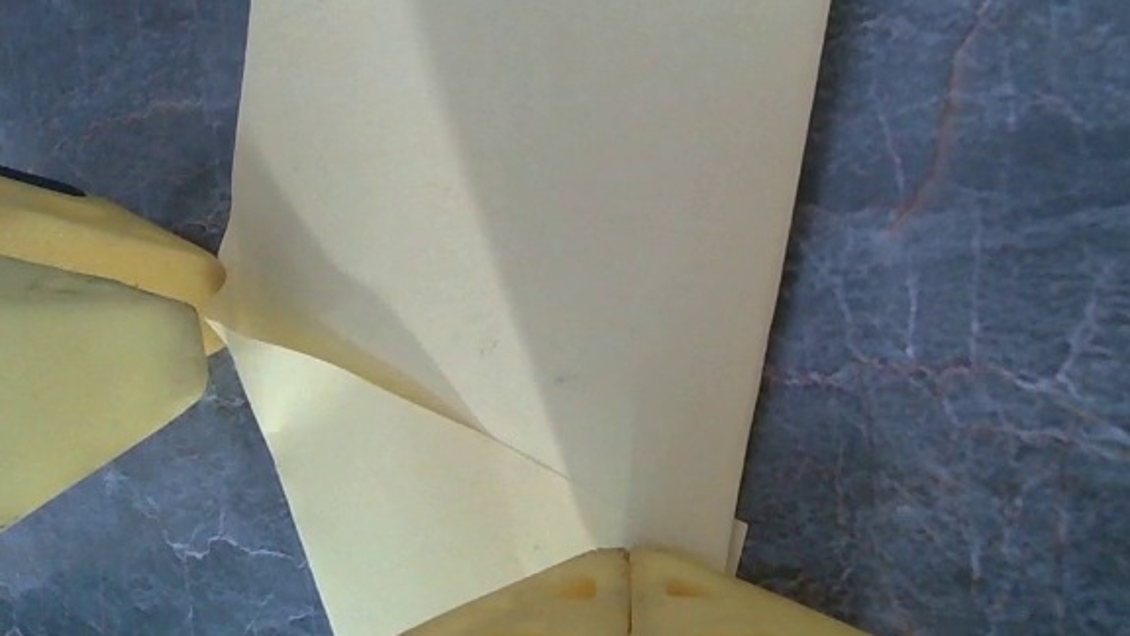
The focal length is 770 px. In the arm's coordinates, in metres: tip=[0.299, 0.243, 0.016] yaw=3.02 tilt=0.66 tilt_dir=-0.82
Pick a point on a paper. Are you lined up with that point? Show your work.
Paper: pixel (534, 52)
Where the gripper would land if lowered vertically: (643, 585)
Offset right in the picture ≈ -0.014 m
Offset up in the picture ≈ 0.066 m
Picture right, in the arm's axes = (cos(yaw), sin(yaw)) = (cos(3.02), sin(3.02)) = (-0.993, 0.121)
Picture up, in the arm's axes = (-sin(yaw), cos(yaw)) = (-0.121, -0.993)
Move = offset right · picture right + offset up · picture up = -0.014 · (-0.993, 0.121) + 0.066 · (-0.121, -0.993) = (0.006, -0.067) m
Target = tip + move = (0.299, 0.243) + (0.006, -0.067) = (0.305, 0.176) m
Length of the move = √(0.006² + (-0.067)²) = 0.067 m
Lined up (within 0.02 m)? 0.067 ≥ 0.02, so no
